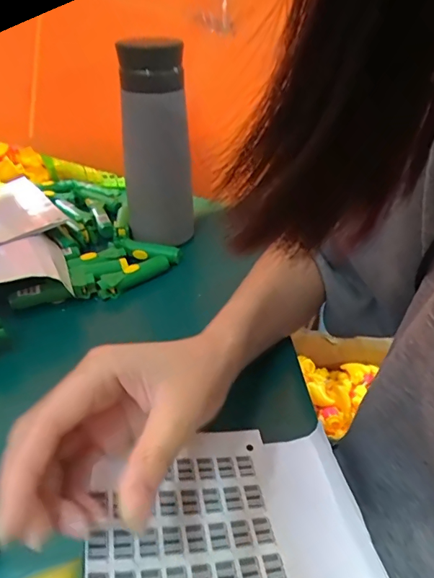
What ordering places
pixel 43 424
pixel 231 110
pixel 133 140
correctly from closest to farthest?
pixel 43 424 < pixel 133 140 < pixel 231 110

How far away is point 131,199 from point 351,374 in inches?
25.67

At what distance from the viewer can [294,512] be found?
0.265m

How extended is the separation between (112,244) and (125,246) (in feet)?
0.045

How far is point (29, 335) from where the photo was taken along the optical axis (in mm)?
405

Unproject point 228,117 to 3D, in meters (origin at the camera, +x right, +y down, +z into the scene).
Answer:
(0.014, -0.201, 0.527)

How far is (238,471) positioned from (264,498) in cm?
2.2

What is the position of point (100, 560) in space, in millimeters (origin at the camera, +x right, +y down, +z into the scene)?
(-57, 133, 221)

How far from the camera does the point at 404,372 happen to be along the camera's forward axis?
265mm

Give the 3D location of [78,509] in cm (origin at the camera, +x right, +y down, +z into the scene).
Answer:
(-6.3, 10.1, 20.5)

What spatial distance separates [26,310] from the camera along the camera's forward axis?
1.365 ft

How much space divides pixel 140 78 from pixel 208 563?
15.57 inches

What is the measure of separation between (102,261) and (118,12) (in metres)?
0.228

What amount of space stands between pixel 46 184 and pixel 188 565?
0.551 m

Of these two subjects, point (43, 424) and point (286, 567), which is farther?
point (286, 567)

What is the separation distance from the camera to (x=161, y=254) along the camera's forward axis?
1.566ft

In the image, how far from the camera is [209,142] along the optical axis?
1.681 ft

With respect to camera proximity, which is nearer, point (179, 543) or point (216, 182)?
point (179, 543)

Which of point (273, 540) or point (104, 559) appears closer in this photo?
point (104, 559)

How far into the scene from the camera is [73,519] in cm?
20.2

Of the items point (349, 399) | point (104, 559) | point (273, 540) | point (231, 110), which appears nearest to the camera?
point (104, 559)

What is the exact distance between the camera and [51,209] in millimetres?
538

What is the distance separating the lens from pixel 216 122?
0.514m
